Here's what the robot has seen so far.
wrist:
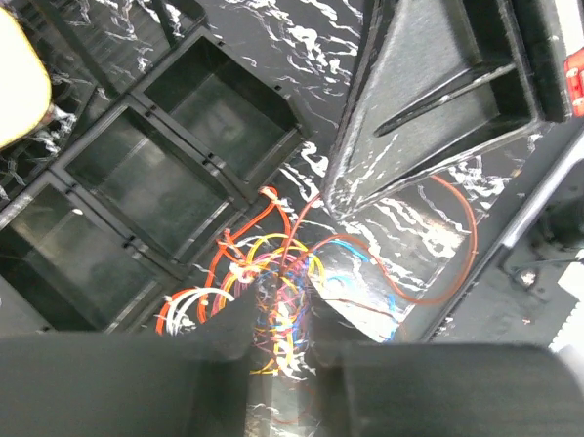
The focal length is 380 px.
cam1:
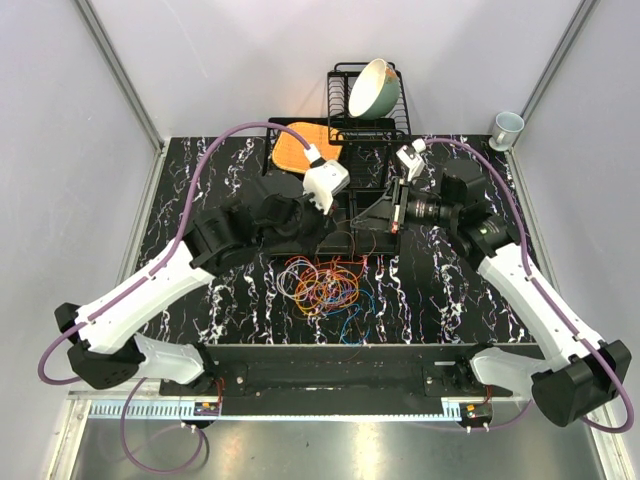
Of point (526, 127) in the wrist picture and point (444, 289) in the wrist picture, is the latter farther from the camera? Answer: yes
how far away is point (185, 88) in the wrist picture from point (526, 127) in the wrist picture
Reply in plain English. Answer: Close to 44.6 cm.
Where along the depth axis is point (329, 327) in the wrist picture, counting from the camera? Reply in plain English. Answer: 8.8 cm or so.
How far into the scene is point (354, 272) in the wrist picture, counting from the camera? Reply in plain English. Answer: Roughly 47.4 cm.
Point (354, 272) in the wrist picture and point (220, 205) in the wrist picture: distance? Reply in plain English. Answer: It comes to 18.5 cm.
